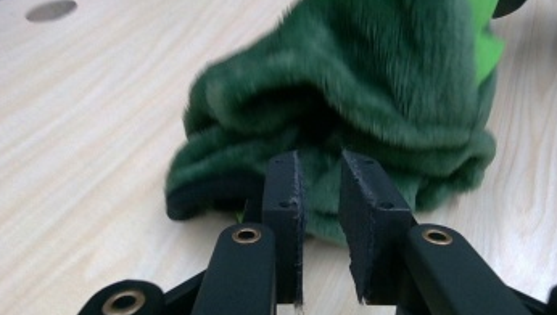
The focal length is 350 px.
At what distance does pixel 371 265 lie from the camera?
79 millimetres

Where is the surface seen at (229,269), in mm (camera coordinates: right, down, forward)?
(-9, 20, 63)

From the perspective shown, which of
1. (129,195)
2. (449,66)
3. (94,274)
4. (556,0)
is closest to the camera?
(449,66)

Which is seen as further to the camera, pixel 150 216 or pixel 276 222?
pixel 150 216

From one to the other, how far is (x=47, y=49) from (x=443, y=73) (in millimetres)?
335

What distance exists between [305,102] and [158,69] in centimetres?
17.8

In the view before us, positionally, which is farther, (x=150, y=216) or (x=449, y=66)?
(x=150, y=216)

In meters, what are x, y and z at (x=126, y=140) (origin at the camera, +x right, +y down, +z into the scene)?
(-0.099, -0.011, 0.231)

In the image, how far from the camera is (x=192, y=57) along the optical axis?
0.954 feet

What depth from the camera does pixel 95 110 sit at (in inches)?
10.03

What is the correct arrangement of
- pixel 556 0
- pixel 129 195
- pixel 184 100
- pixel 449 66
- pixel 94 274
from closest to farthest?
1. pixel 449 66
2. pixel 94 274
3. pixel 129 195
4. pixel 184 100
5. pixel 556 0

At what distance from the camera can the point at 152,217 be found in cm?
19.0

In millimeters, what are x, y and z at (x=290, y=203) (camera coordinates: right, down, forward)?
(3, 10, 79)

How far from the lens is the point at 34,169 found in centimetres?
22.0

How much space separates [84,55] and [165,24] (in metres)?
0.075

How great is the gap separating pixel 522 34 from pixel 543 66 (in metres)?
0.045

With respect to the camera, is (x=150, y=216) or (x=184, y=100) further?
(x=184, y=100)

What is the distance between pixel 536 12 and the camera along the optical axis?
29.8 centimetres

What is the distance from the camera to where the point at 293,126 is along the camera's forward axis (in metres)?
0.155

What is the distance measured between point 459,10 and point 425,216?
100 mm

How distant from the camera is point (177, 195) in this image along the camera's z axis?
171 millimetres

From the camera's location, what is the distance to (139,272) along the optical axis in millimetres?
170

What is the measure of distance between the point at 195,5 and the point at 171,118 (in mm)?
168
